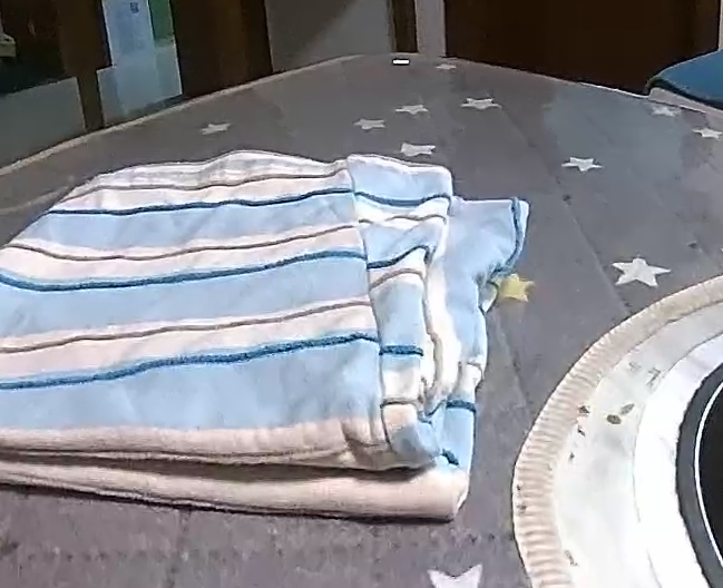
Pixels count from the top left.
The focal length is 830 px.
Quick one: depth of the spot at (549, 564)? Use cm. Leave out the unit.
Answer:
20.2
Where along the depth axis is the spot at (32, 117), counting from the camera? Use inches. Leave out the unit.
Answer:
136.1
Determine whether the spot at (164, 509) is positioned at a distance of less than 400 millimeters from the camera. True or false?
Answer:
True
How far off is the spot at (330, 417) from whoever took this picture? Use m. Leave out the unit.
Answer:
0.217
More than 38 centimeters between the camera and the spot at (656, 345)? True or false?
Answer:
False
